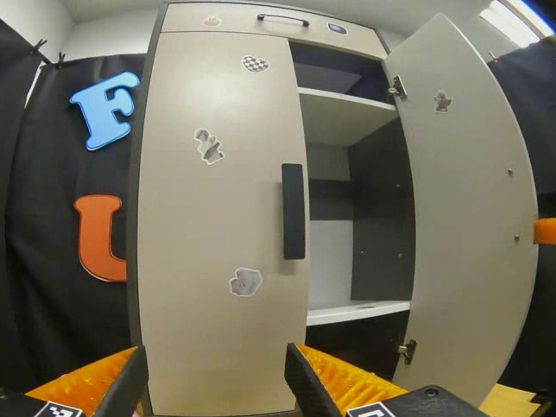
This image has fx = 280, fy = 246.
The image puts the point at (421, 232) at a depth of 0.428 metres.
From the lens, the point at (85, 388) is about 0.067 metres away.
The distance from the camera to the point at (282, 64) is 0.413 metres.
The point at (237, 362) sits 0.333 metres from the camera.
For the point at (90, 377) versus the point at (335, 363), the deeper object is the point at (335, 363).
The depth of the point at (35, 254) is 0.540 metres.
